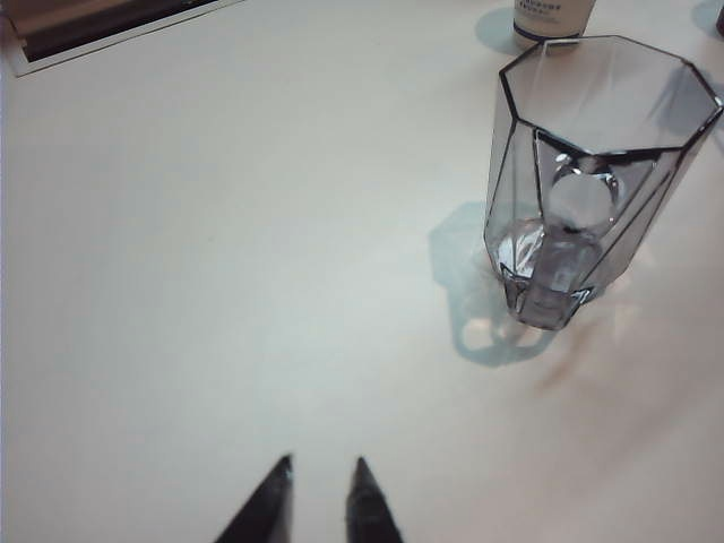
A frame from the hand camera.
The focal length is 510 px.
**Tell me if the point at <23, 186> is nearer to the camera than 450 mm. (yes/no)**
Yes

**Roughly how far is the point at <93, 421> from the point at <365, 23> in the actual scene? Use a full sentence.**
The point at <93, 421> and the point at <365, 23> are 368 mm apart.

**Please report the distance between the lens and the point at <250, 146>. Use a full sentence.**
In this image, the depth of the point at <250, 146> is roughly 347 mm.

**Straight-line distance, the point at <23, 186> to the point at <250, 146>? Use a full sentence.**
A string stretched from the point at <23, 186> to the point at <250, 146> would measure 147 mm.

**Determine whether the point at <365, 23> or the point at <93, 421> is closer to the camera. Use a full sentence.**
Of the point at <93, 421> and the point at <365, 23>, the one nearer the lens is the point at <93, 421>.

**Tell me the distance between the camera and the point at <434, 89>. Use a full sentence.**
Measured from the camera, the point at <434, 89> is 376 mm away.

